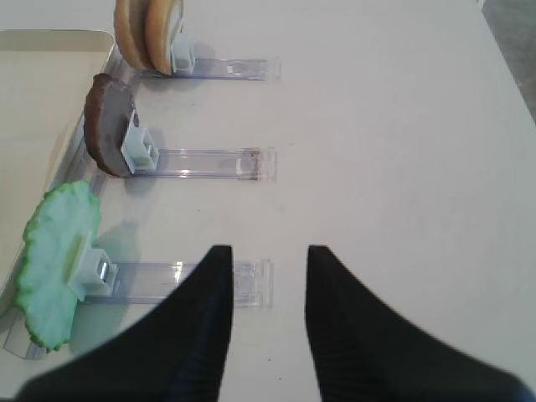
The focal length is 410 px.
I need the offset from my fingertips to the bun halves located at (149,34) along my own left/right, up/down and forward/back axes. Report lengths in m. Reply in plain English. About 0.121 metres to the left, 0.059 metres up and 0.346 metres forward.
If you want to line up with the lettuce located at (54,264), is it a left or a right move? Reply in plain English. Left, I think.
Distance, please: fingertips to the meat patty located at (107,126). Report lengths in m. Reply in plain English. 0.267 metres away.
Teleop check — nudging the hand 0.2 metres forward, would it still be short of the lettuce located at (54,264)? Reply YES or NO. NO
